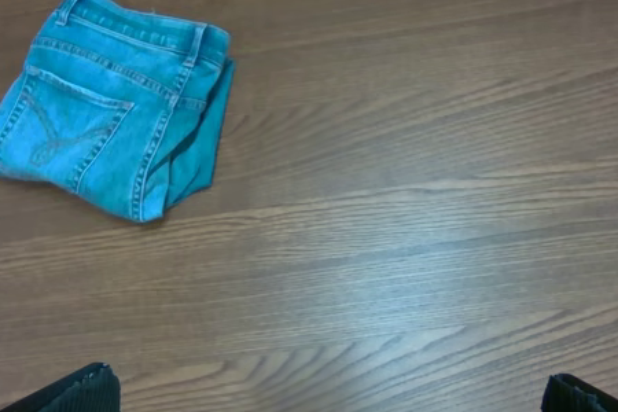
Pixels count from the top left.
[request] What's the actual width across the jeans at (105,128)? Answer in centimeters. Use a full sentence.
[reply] The breadth of the jeans at (105,128) is about 22.9 cm.
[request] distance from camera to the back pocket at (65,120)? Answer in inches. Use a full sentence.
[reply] From the lens, the back pocket at (65,120) is about 19.2 in away.
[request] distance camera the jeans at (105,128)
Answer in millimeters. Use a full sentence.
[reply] The jeans at (105,128) lies at roughly 476 mm from the camera.
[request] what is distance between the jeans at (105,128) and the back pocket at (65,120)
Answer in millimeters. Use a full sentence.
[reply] Taking depth into account, the jeans at (105,128) and the back pocket at (65,120) are 54 mm apart.
